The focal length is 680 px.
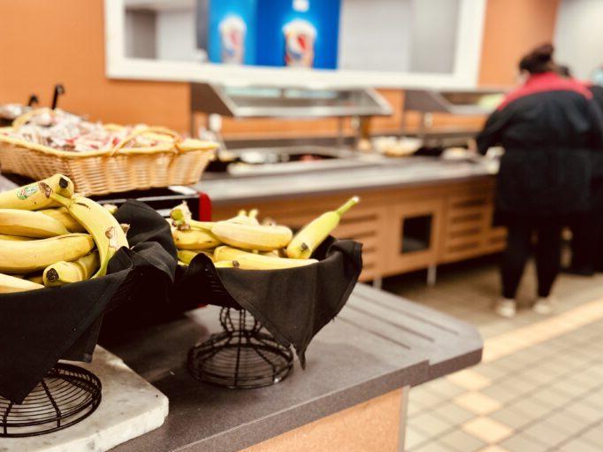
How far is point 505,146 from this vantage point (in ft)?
15.0

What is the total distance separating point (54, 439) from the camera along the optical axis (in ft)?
3.46

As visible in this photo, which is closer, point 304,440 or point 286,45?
point 304,440

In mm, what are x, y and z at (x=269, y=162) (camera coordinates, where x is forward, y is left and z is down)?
(4661, 221, -433)

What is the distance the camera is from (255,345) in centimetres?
142

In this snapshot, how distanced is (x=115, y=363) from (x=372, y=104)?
3.90 metres

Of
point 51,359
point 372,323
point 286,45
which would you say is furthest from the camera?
point 286,45

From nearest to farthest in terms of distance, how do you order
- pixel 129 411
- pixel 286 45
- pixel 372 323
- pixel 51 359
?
pixel 51 359, pixel 129 411, pixel 372 323, pixel 286 45

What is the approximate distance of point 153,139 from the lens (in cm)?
187

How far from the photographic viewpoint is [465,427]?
3.13 meters

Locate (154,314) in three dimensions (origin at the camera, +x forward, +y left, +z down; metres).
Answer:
(1.58, 0.34, 0.21)

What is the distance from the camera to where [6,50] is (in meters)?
4.02

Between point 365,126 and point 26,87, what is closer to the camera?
point 26,87

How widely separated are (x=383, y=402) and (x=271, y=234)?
482 millimetres

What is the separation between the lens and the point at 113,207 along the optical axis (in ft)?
4.24

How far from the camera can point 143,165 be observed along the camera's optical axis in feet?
5.41

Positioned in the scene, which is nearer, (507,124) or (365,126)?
(507,124)

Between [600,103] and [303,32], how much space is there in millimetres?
3362

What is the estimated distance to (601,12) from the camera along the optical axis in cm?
963

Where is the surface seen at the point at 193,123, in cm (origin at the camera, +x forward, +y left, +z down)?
(437, 69, -65)

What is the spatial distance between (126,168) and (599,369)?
3.23 metres

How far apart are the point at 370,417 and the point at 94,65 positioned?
3.61 metres

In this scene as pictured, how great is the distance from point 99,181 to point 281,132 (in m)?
4.14
